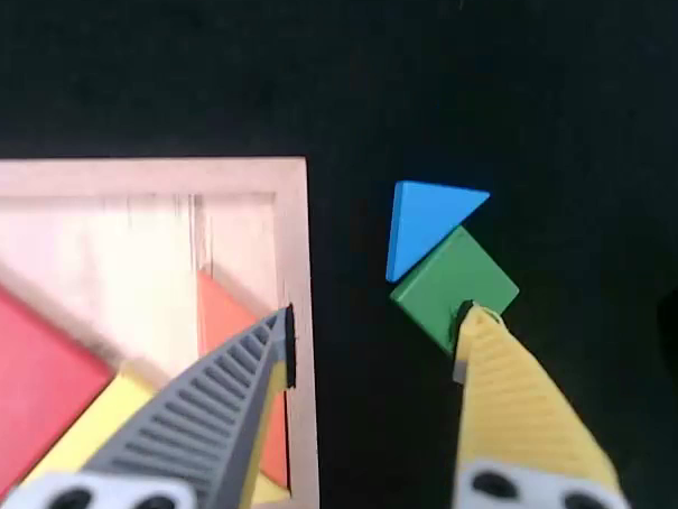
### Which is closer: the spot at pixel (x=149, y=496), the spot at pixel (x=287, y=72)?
The spot at pixel (x=149, y=496), it seems.

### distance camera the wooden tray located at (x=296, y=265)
It's roughly 16.6 centimetres from the lens.

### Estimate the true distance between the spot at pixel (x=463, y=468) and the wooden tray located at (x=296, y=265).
9.8 centimetres

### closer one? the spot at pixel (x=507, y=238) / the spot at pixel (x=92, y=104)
I'd say the spot at pixel (x=92, y=104).

